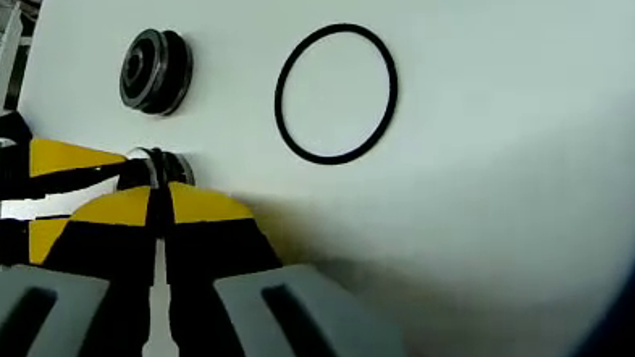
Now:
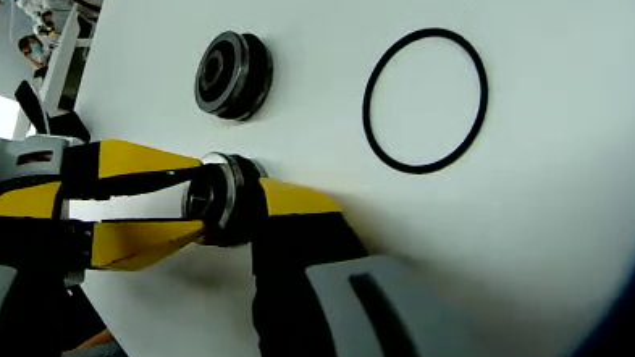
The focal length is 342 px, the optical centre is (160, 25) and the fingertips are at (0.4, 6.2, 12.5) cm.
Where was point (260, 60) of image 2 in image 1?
[180, 56]
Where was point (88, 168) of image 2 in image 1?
[20, 168]
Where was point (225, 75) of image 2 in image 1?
[145, 71]
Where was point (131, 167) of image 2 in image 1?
[60, 165]
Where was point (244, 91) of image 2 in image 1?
[163, 86]
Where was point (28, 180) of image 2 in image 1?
out of view
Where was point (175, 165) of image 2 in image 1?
[101, 161]
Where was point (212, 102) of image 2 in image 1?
[135, 98]
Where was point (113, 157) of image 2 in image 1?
[43, 156]
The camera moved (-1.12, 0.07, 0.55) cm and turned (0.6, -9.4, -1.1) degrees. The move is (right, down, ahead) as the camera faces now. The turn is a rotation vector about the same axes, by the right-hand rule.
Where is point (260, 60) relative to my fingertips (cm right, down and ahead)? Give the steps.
Match in image 1: (180, 56)
Lens distortion: too large to triangulate
Depth ≈ 15.0 cm
Right of the camera ≈ 4.6 cm
Down from the camera ≈ 1.6 cm
Offset = (right, down, depth) − fingertips = (4.6, 1.6, 15.0) − (0.4, 6.2, 12.5) = (4.2, -4.6, 2.5) cm
Between the fingers? no
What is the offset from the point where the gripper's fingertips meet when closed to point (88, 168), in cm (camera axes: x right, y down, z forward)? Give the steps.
Match in image 1: (20, 168)
Lens distortion: too large to triangulate
Depth ≈ 14.7 cm
Right of the camera ≈ -3.4 cm
Down from the camera ≈ 6.7 cm
Offset = (right, down, depth) − fingertips = (-3.4, 6.7, 14.7) − (0.4, 6.2, 12.5) = (-3.8, 0.5, 2.2) cm
Between the fingers? no
